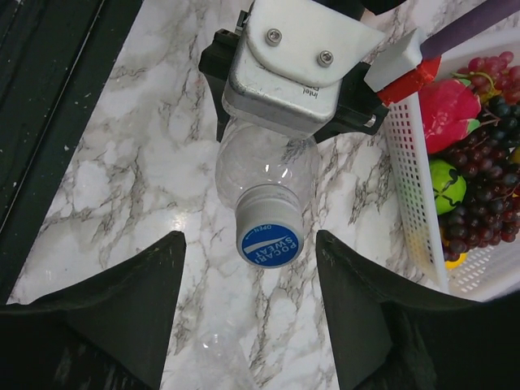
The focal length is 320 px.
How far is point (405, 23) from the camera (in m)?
0.474
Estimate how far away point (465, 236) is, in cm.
43.0
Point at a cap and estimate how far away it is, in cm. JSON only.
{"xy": [268, 213], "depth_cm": 13.0}
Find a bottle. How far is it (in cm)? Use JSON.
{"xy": [266, 172], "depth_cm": 15.7}
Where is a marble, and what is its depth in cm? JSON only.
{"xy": [138, 183], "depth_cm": 38.3}
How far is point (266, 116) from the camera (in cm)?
12.2
